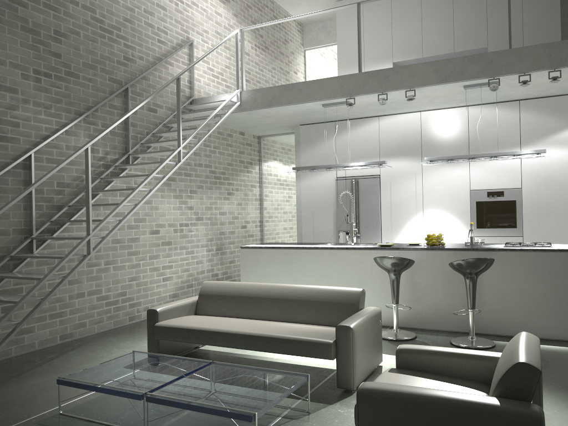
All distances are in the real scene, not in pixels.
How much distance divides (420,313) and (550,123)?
3.41m

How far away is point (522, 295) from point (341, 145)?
3.94 m

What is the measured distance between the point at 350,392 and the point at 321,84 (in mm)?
4400

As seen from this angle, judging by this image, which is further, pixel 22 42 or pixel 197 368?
pixel 22 42

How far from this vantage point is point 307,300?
4.67m

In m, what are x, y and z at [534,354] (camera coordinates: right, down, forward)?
(1.21, 0.69, 2.38)

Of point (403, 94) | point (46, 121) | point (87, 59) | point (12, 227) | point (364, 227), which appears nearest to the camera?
point (12, 227)

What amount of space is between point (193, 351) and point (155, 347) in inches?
21.5

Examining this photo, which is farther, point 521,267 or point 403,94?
point 403,94

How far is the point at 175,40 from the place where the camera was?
7.54 m

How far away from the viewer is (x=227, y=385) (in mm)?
3332

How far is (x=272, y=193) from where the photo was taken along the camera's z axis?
9.66 m

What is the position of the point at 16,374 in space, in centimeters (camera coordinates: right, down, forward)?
(-245, 148, 450)

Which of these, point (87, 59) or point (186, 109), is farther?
point (186, 109)

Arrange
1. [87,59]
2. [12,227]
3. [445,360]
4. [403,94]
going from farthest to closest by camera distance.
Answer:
1. [403,94]
2. [87,59]
3. [12,227]
4. [445,360]

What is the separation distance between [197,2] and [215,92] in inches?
57.3

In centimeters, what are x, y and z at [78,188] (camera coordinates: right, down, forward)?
(-245, -29, 588)

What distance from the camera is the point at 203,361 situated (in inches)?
153

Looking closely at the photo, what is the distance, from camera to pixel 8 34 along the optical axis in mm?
5131

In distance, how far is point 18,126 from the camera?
17.1ft

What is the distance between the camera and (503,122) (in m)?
7.19

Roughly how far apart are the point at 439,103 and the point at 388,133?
3.28 feet

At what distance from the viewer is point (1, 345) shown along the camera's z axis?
4036mm
